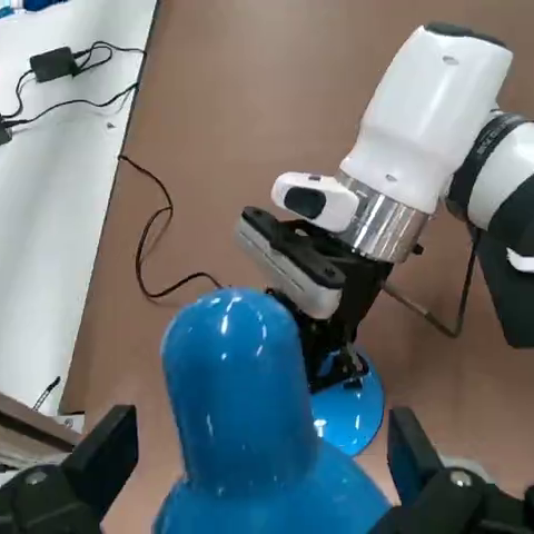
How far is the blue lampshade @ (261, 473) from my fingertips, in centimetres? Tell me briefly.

The blue lampshade @ (261, 473) sits 2.0 cm from the gripper's fingertips.

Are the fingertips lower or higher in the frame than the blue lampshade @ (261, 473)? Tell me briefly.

In the frame, the fingertips appear higher than the blue lampshade @ (261, 473).

